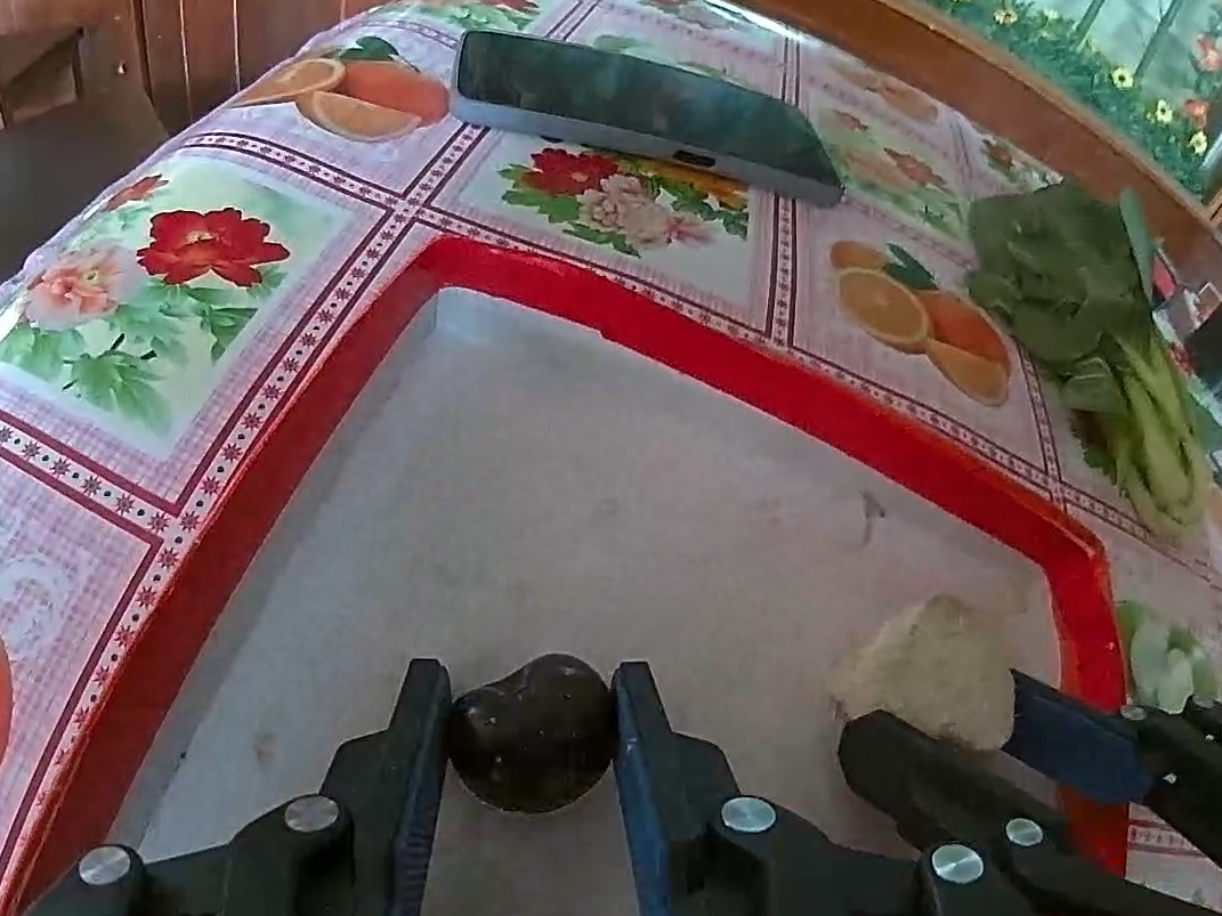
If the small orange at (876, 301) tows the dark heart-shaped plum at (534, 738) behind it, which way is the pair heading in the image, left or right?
right
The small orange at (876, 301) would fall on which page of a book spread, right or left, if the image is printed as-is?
right
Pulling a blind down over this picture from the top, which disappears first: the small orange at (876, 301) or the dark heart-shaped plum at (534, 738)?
the small orange
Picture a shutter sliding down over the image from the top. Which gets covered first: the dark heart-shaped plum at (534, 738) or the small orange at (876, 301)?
the small orange
